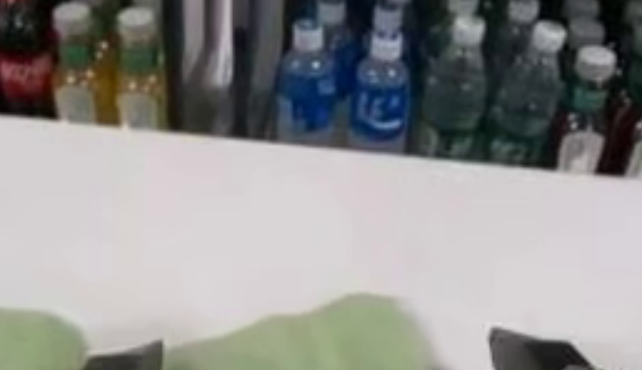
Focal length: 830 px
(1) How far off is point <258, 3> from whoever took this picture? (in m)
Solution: 0.815 m
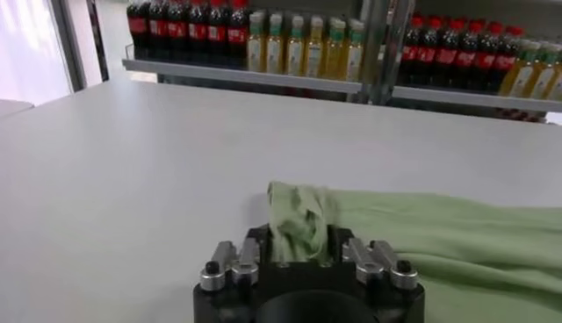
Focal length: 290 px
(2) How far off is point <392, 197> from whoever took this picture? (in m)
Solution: 0.275 m
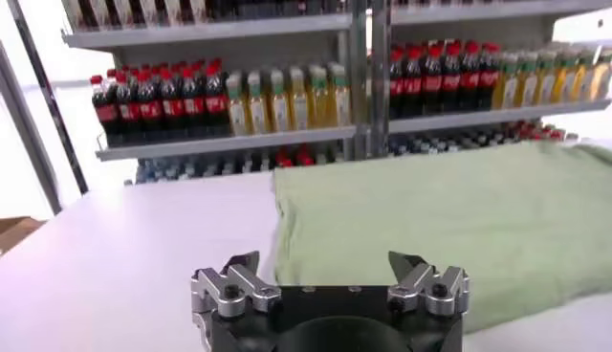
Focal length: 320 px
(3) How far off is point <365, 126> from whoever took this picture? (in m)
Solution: 1.048 m
